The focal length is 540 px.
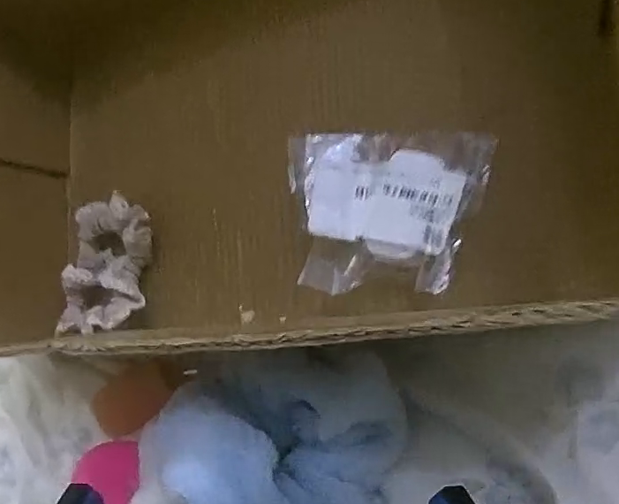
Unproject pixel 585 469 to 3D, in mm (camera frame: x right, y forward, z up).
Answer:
(84, 138, -61)

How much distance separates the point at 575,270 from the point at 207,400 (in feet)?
0.398

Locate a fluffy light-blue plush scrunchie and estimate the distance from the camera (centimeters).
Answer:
[290,476], 14.3 centimeters

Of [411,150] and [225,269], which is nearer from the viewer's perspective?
[411,150]

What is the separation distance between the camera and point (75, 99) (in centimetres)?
29.1

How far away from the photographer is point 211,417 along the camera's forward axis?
0.460ft

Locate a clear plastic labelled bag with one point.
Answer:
[392, 210]

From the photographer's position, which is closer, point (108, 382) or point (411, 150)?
point (411, 150)

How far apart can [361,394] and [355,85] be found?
0.404 feet

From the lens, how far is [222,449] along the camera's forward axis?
13.2 centimetres

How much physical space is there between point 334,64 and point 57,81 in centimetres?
17.0

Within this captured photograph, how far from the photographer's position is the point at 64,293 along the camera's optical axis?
270 mm

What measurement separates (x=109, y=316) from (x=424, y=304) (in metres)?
0.135

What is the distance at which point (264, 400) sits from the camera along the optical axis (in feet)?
0.477

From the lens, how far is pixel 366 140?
20.1cm

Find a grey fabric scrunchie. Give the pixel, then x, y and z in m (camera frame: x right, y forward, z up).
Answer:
(107,263), at (-0.094, 0.241, -0.004)

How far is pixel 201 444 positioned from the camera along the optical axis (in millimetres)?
133

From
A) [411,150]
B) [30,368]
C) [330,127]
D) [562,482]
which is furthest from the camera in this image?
[30,368]

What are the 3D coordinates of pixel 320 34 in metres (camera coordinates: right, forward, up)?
(0.006, 0.220, 0.093)

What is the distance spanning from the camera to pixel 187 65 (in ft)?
0.828
